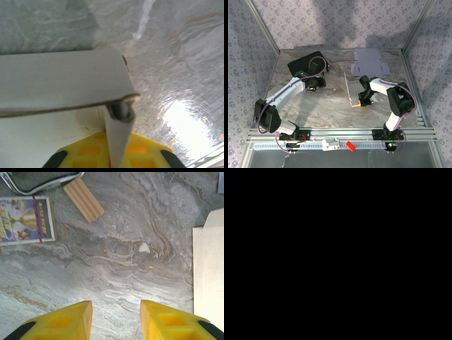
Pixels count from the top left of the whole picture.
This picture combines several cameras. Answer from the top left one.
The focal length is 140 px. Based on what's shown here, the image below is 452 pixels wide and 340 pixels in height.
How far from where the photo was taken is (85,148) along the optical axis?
0.226ft

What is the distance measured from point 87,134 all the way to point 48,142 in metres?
0.025

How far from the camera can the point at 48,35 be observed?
0.142 feet

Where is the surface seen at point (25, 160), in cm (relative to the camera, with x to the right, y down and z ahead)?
(-6.3, 5.6, 9.8)

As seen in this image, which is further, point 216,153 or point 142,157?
point 216,153

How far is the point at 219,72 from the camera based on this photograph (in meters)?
0.072

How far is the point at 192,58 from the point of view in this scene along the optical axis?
0.202 ft

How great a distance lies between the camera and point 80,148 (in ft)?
0.218

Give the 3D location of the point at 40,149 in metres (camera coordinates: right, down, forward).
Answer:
(-0.047, 0.043, 0.089)

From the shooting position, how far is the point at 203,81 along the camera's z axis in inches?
2.94

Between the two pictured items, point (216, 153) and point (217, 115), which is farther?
point (216, 153)

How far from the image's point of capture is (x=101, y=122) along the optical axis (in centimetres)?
8.1

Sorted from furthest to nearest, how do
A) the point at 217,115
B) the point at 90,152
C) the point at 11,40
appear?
the point at 217,115, the point at 90,152, the point at 11,40

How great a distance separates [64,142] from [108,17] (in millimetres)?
81

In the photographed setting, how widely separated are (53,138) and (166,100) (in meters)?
0.072

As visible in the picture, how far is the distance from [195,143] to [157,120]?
8.9cm

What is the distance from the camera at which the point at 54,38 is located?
4.4 cm
